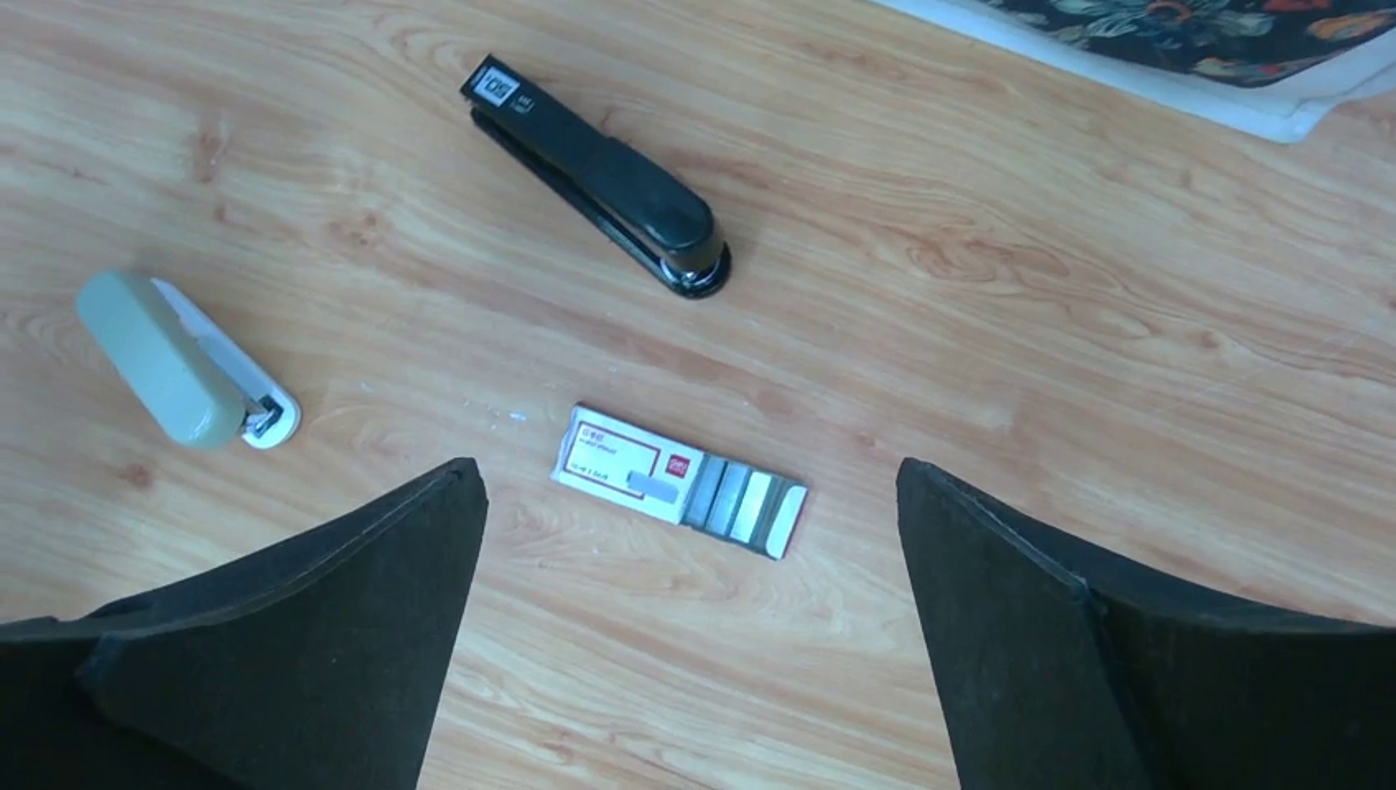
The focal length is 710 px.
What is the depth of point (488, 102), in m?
0.32
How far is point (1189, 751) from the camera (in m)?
0.06
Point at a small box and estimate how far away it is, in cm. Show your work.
Pixel: (632, 468)
Edge pixels: (562, 442), (795, 523)
Size in the image = √((795 - 562)² + (523 - 442)²) = 247 px
Physical size ≈ 12.2 cm
Distance from the camera = focal length · physical size / size in the image = 710 · 12.2 / 247 = 35.1 cm
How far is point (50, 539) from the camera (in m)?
0.36
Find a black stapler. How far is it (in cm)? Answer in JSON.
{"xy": [618, 188], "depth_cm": 29.7}
